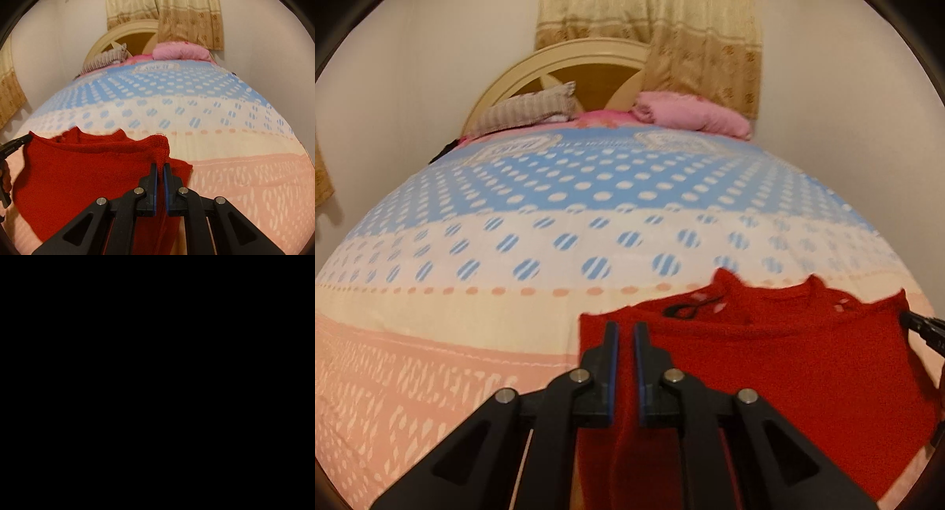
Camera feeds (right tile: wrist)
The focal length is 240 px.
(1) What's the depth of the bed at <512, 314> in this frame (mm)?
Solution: 199 mm
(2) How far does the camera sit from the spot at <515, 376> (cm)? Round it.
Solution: 16 cm
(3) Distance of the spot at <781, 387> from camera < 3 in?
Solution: no
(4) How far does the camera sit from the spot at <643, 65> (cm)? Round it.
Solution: 108 cm
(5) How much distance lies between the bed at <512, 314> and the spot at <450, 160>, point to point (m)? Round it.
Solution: 0.85 m
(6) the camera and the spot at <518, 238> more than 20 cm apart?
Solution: yes
